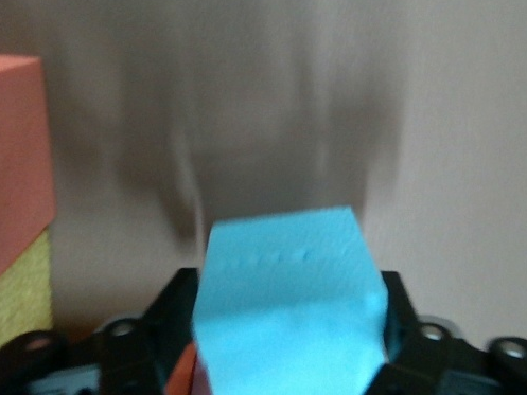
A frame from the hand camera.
If the orange block at (13, 193) and the light blue block at (292, 305) exchange spots in this image, where does the orange block at (13, 193) sit relative to the light blue block at (292, 305), right or left?

right

If the camera image is displayed rotated a half-turn, which side, left or right, would the orange block at (13, 193) be on relative to the light blue block at (292, 305)?

right

